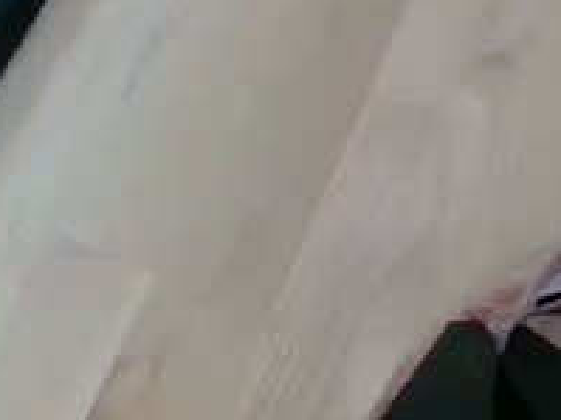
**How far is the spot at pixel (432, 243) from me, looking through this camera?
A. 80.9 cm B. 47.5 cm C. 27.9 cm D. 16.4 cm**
C

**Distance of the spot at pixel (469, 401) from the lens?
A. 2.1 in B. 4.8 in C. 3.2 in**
C

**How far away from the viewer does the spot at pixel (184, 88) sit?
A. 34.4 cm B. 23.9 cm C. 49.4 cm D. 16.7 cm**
A

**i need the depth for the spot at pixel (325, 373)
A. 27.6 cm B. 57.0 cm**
A

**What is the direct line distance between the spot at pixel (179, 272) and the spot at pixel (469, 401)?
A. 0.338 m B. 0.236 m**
B

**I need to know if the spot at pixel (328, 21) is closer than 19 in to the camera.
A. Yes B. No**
A

